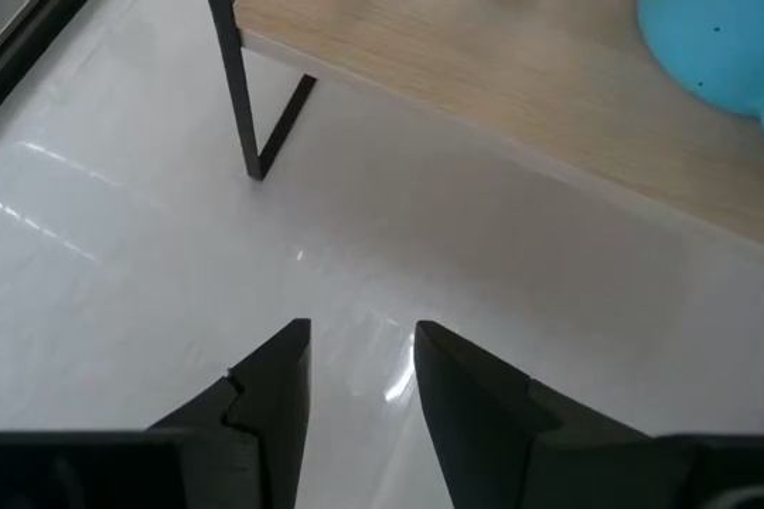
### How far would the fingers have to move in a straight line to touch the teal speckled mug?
about 18.1 centimeters

